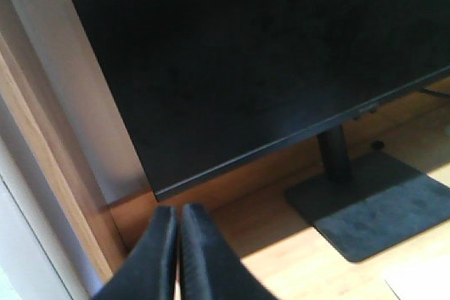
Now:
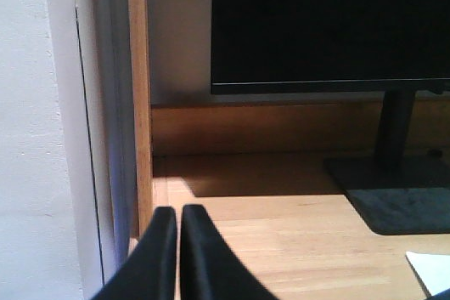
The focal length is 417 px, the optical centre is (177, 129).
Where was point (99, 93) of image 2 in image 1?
[54, 228]
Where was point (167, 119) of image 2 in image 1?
[129, 211]
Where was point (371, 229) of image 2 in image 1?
[348, 261]
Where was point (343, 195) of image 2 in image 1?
[313, 229]
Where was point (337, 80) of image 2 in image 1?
[266, 141]
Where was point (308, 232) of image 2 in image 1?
[295, 287]
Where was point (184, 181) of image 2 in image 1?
hidden
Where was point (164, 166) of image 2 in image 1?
hidden
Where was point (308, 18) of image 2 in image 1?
[219, 102]
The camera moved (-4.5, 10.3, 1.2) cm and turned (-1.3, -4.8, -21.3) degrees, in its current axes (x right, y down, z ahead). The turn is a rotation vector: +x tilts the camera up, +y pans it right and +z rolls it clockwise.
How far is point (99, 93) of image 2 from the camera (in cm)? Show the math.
Same point in image 1: (54, 228)
Lens distortion: small
Corrected for the turn = (54, 228) rotated by (1.3, 4.8, 21.3) degrees = (66, 172)
Parallax in y = 172 - 93 = 79 px
Pixels from centre = 172 - 129 = 43 px
Depth = (focal length · move down - pixels from centre · move ahead) / parallax = (417 · 10.3 - 43 · 1.2) / 79 = (4295.1 - 51.6) / 79 = 4243.5 / 79 = 53.7 cm
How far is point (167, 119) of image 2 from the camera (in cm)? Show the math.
Same point in image 1: (129, 211)
Lens distortion: small
Corrected for the turn = (129, 211) rotated by (1.3, 4.8, 21.3) degrees = (139, 184)
Parallax in y = 184 - 119 = 65 px
Pixels from centre = 184 - 129 = 55 px
Depth = (focal length · move down - pixels from centre · move ahead) / parallax = (417 · 10.3 - 55 · 1.2) / 65 = (4295.1 - 66) / 65 = 4229.1 / 65 = 65.1 cm
